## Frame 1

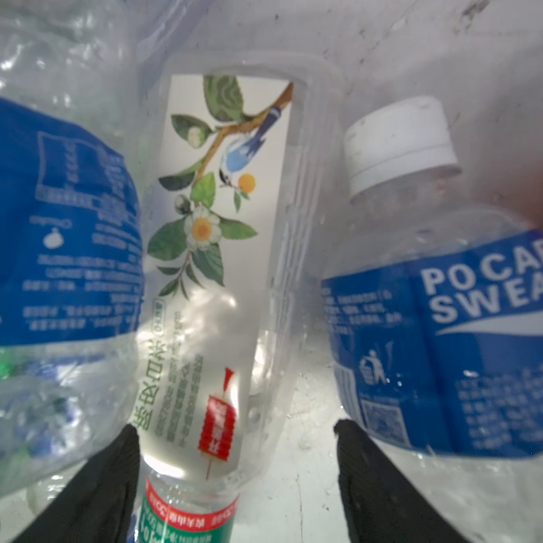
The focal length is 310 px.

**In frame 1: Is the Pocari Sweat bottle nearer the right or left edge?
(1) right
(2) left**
(1) right

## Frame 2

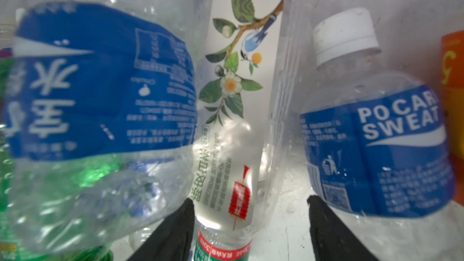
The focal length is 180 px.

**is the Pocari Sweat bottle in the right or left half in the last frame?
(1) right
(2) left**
(1) right

